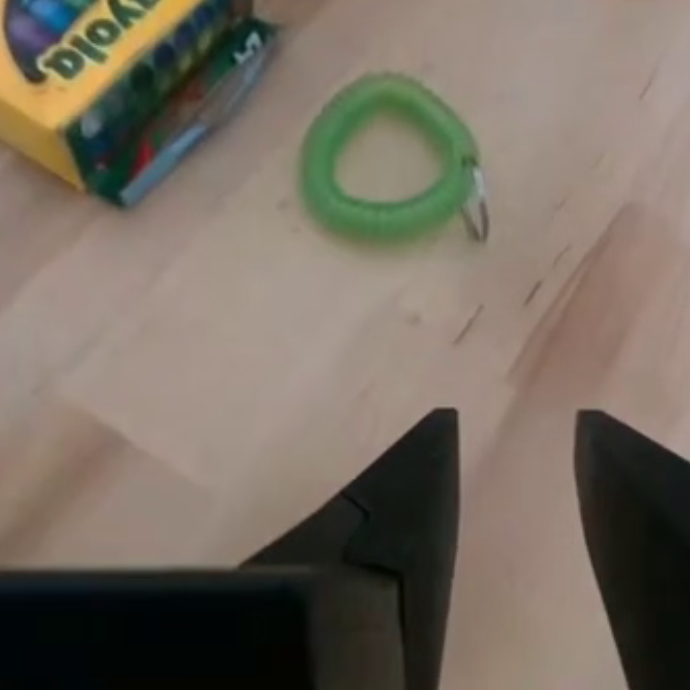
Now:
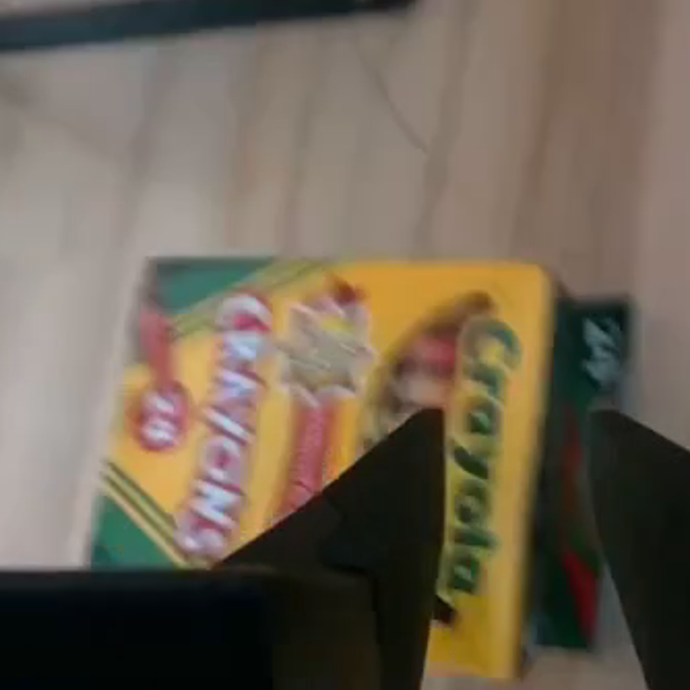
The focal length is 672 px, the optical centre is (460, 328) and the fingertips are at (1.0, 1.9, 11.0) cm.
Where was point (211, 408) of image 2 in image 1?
out of view
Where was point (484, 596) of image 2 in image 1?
[73, 84]
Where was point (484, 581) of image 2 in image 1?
[79, 76]
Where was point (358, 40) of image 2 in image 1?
out of view
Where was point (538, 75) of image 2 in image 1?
out of view
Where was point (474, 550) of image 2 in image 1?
[84, 56]
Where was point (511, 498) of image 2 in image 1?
[132, 47]
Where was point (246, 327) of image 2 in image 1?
out of view
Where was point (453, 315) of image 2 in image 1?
out of view
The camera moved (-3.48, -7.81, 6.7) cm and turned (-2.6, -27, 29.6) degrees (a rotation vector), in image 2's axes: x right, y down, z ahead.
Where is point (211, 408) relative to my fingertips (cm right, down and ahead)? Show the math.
Same point in image 1: out of view, so can't triangulate
Depth by eye ≈ 13.9 cm
Right of the camera = (x − centre x) × depth / focal length = (211 − 460) × 13.9 / 672 = -5.2 cm
Down from the camera = (y − centre y) × depth / focal length = (408 − 328) × 13.9 / 672 = 1.7 cm
Offset = (right, down, depth) − fingertips = (-5.2, 1.7, 13.9) − (1.0, 1.9, 11.0) = (-6.2, -0.2, 2.9) cm
Is that point where the fingertips would close? no
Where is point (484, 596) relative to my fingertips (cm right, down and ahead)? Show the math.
Same point in image 1: (73, 84)
Lens distortion: small
With the camera's turn undone = (73, 84) rotated by (2.6, 27, -29.6) degrees = (349, 210)
Disparity in y = 210 − 596 = -386 px
Pixels from centre = 210 − 328 = -118 px
Depth = (focal length × move down − pixels from centre × move ahead) / disparity = (672 × (-7.81) − (-118) × 6.7) / (-386) = (-5248.32 − (-790.6)) / (-386) = -4457.72 / (-386) = 11.5 cm
Right of the camera = (x − centre x) × depth / focal length = (484 − 460) × 11.5 / 672 = 0.4 cm
Down from the camera = (y − centre y) × depth / focal length = (596 − 328) × 11.5 / 672 = 4.6 cm
Offset = (right, down, depth) − fingertips = (0.4, 4.6, 11.5) − (1.0, 1.9, 11.0) = (-0.6, 2.7, 0.5) cm
Is that point where the fingertips would close? no
